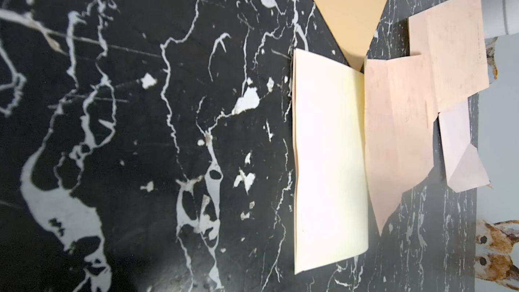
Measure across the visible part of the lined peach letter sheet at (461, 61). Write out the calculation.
True size ≈ 14.4 cm
Edge pixels: (437, 5), (475, 92)
Apparent size = √((475 - 437)² + (92 - 5)²) = 95 px
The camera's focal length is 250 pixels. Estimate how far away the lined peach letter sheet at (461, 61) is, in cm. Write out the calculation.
Distance from the camera = focal length · true size / apparent size = 250 · 14.4 / 95 = 37.9 cm
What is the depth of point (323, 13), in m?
0.188
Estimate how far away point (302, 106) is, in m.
0.171
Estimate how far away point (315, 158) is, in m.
0.181
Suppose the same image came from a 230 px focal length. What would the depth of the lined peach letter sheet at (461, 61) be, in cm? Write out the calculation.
Distance from the camera = focal length · true size / apparent size = 230 · 14.4 / 95 = 34.9 cm
